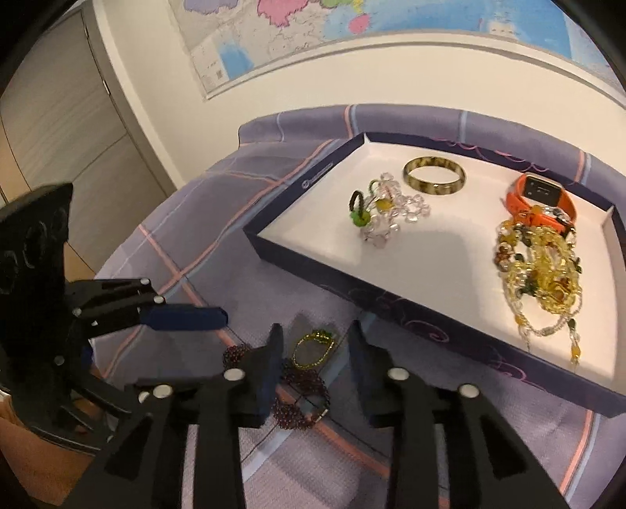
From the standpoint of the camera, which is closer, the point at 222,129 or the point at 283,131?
the point at 283,131

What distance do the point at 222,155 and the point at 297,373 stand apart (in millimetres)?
755

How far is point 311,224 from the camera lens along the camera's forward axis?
0.649 ft

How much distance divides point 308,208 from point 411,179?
9.6 centimetres

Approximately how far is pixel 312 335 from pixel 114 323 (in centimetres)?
13.0

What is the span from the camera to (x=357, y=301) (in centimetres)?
13.2

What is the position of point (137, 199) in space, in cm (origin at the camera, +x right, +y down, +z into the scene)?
(-95.9, -38.6, 100.6)

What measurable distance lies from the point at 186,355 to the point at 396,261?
159 mm

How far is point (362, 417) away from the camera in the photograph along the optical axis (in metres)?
0.10

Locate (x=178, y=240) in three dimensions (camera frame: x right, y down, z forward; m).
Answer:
(-0.161, -0.035, 0.252)

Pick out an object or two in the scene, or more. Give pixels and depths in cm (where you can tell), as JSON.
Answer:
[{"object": "small green-gold bracelet", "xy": [315, 346]}, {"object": "tortoiseshell bangle", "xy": [434, 174]}, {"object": "purple plaid cloth", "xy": [187, 234], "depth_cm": 25.4}, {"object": "orange watch", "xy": [541, 199]}, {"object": "shallow navy box", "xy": [319, 273], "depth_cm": 13.7}, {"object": "dark red bead strand", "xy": [301, 391]}]

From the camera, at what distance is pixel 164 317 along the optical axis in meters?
0.13

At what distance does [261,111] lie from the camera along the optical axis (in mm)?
433

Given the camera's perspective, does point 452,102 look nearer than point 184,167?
Yes

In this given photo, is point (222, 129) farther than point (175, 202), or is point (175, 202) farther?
point (222, 129)

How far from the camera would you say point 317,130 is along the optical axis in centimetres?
35.6

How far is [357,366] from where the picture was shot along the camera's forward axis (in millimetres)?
88

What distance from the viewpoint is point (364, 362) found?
0.278ft
